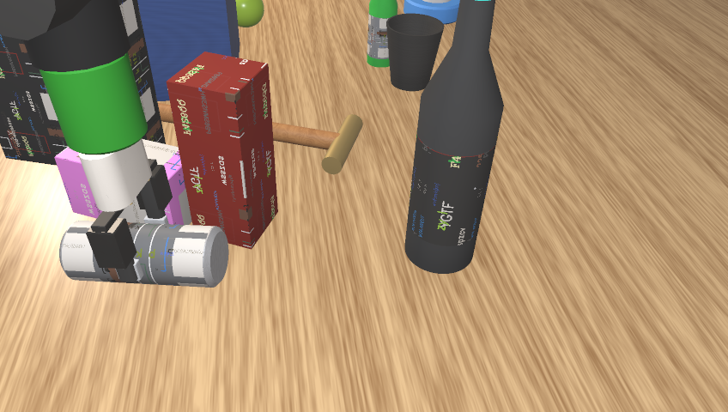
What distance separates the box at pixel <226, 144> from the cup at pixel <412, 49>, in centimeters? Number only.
42.0

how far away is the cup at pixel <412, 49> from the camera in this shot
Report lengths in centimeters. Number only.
90.4

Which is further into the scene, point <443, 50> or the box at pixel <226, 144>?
point <443, 50>

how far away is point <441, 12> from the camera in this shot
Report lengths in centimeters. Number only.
115.4

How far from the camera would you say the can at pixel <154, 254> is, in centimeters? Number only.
50.4

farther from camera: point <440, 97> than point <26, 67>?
No

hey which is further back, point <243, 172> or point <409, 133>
point <409, 133>

